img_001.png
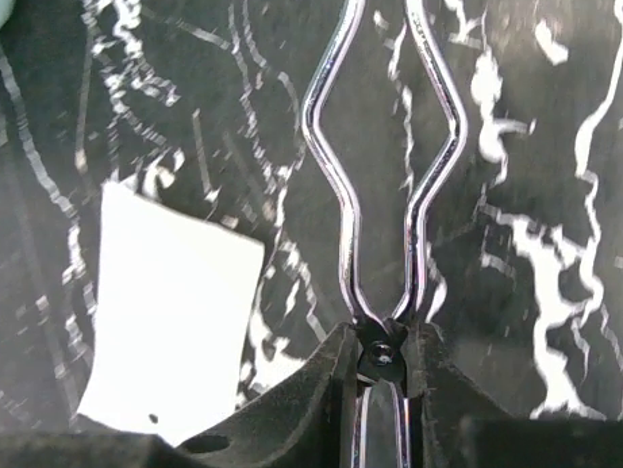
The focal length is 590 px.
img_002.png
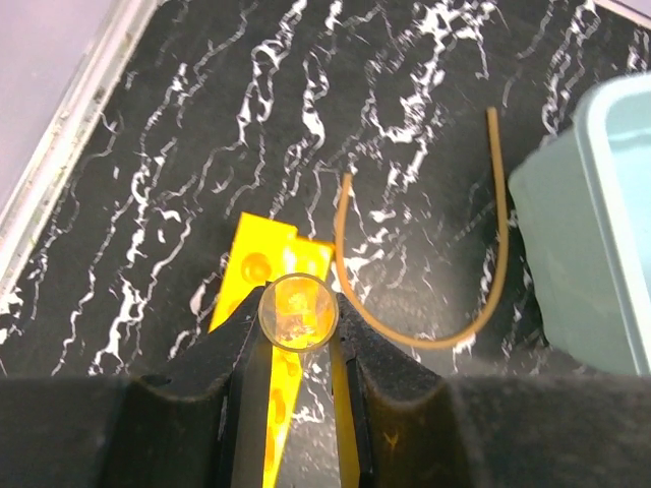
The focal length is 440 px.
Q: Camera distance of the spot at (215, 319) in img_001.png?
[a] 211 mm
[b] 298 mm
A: a
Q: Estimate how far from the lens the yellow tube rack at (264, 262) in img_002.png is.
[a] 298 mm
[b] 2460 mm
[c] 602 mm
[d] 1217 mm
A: a
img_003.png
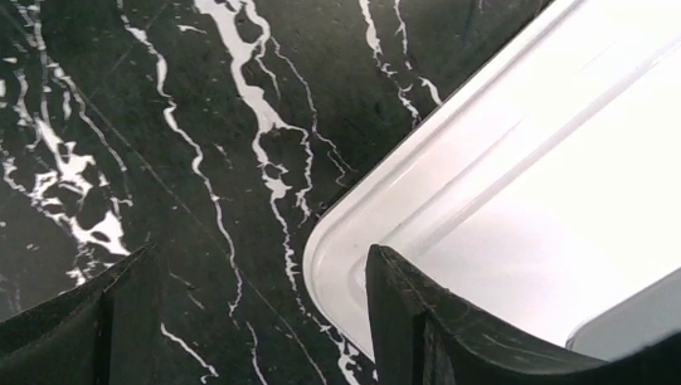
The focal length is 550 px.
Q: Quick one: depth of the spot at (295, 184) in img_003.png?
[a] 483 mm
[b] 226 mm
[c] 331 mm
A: b
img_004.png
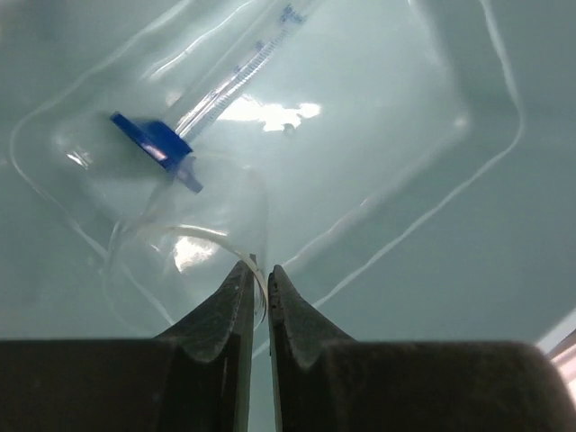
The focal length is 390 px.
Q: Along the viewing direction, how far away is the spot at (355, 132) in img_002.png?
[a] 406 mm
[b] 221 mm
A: a
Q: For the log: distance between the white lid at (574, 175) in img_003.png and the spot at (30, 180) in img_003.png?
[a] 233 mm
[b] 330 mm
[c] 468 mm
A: a
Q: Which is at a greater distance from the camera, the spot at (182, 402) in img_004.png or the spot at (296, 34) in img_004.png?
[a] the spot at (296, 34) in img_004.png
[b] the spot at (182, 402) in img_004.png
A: a
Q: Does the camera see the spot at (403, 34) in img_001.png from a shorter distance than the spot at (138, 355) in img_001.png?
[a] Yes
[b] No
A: a
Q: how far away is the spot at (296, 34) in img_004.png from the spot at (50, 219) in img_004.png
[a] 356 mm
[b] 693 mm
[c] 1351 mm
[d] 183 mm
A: d
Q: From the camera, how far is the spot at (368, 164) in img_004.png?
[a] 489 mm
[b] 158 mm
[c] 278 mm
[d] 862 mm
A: c
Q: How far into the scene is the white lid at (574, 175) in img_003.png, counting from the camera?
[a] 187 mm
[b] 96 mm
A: a
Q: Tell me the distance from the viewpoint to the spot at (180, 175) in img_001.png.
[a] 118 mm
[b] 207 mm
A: b
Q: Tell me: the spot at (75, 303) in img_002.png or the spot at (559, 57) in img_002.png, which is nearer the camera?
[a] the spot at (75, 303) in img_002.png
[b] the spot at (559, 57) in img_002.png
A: a
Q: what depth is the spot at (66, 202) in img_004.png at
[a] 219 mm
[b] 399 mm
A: a
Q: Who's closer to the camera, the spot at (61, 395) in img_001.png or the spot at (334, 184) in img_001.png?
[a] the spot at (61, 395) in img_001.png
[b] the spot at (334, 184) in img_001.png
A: b
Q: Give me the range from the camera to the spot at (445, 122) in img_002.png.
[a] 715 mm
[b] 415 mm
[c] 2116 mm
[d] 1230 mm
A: b
